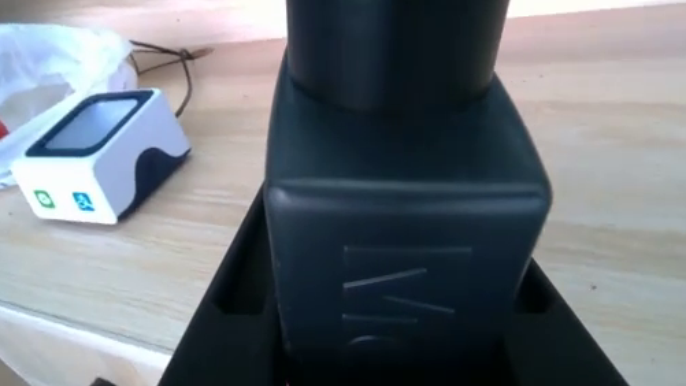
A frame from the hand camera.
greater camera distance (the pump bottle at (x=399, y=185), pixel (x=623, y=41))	Pixel (x=623, y=41).
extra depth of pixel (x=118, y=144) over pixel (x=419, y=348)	275 mm.
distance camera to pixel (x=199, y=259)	303 mm.
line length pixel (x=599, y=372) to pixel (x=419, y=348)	28 mm.
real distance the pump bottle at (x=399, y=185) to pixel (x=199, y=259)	272 mm.
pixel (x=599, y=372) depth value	71 mm.
